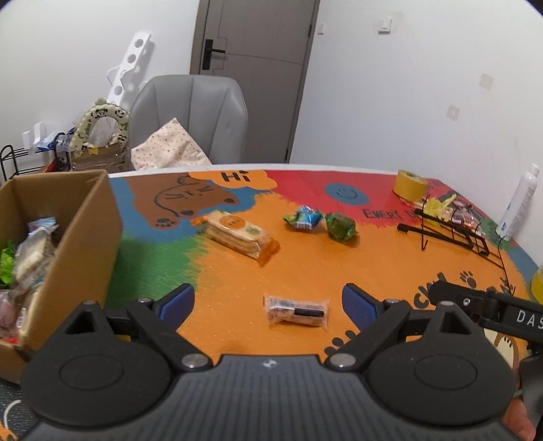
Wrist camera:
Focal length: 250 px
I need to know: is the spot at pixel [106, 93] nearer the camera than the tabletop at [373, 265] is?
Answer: nope
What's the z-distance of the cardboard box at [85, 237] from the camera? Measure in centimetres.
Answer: ~16.4 centimetres
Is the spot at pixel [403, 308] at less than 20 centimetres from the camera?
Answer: yep
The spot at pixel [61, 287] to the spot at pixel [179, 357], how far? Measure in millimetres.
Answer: ~122 millimetres
